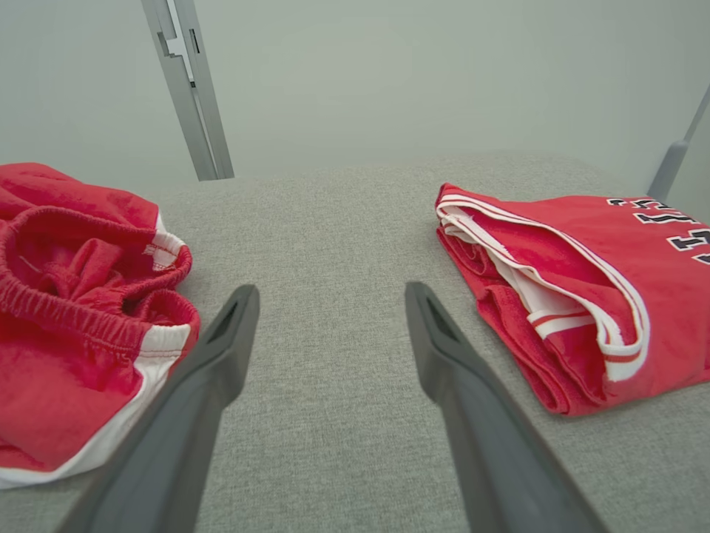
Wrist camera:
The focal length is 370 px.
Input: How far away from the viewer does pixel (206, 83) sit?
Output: About 61.4 cm.
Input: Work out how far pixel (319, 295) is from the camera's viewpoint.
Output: Maybe 25.2 cm.
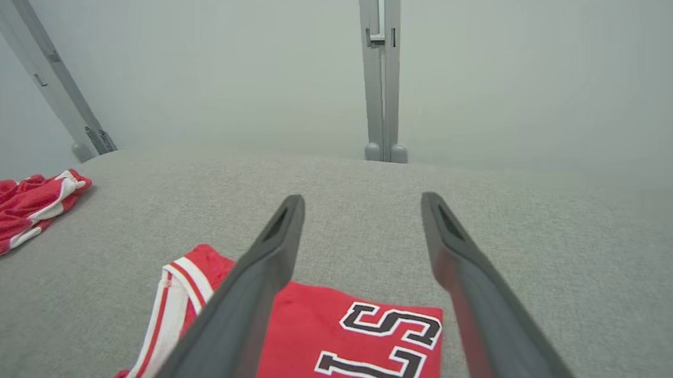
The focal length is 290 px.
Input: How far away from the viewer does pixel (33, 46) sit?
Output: About 82.0 cm.
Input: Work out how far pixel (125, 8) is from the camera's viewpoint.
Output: Maybe 72.1 cm.
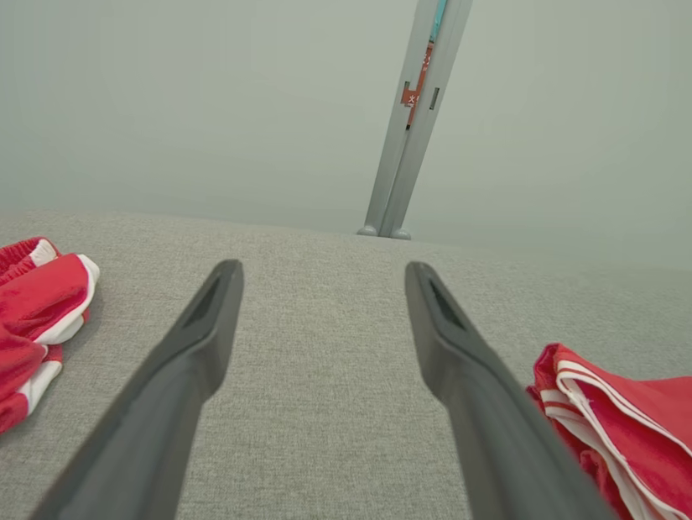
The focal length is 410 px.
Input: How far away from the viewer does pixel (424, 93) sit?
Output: About 67.2 cm.
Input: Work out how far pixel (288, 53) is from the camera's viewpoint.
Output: Maybe 60.8 cm.
